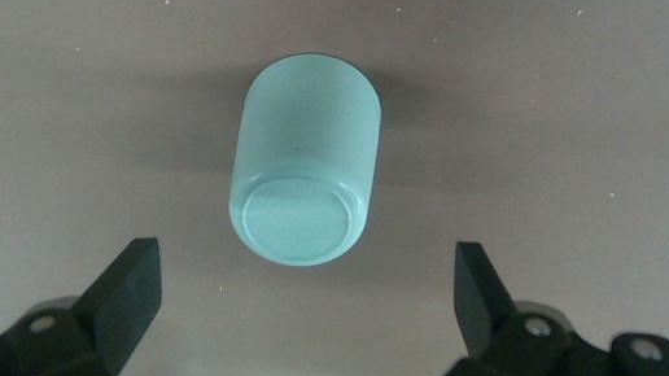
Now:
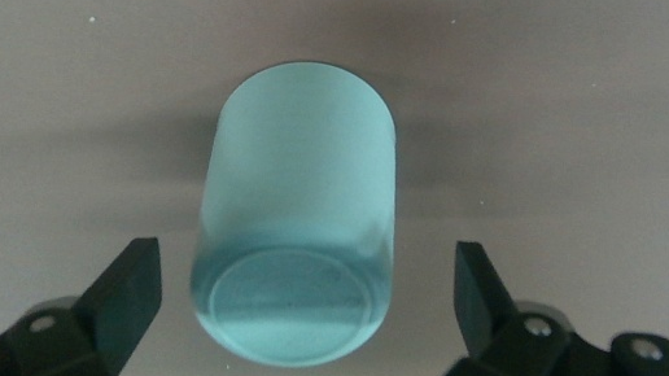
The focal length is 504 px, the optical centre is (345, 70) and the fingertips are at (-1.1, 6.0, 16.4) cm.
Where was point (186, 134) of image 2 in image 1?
[219, 101]
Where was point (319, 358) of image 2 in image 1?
[311, 260]
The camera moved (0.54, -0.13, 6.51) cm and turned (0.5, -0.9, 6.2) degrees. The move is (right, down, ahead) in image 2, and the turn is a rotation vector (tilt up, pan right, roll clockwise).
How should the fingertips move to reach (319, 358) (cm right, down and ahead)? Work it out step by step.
Same point in image 1: (311, 260)
Lens distortion: small
Without the rotation = (311, 260) rotated by (-0.5, 0.9, -6.2) degrees = (340, 267)
Parallax in y = 267 - 358 = -91 px
Pixels from centre = 267 - 70 = 197 px
Depth = (focal length * move down - pixels from centre * move ahead) / parallax = (504 * (-0.13) - 197 * 6.51) / (-91) = (-65.52 - 1282.47) / (-91) = -1347.99 / (-91) = 14.8 cm
Right of the camera = (x - centre x) * depth / focal length = (319 - 345) * 14.8 / 504 = -0.8 cm
Down from the camera = (y - centre y) * depth / focal length = (358 - 70) * 14.8 / 504 = 8.5 cm
From the fingertips = (right, down, depth) - fingertips = (-0.8, 8.5, 14.8) - (-1.1, 6.0, 16.4) = (0.3, 2.5, -1.6) cm
Between the fingers? no
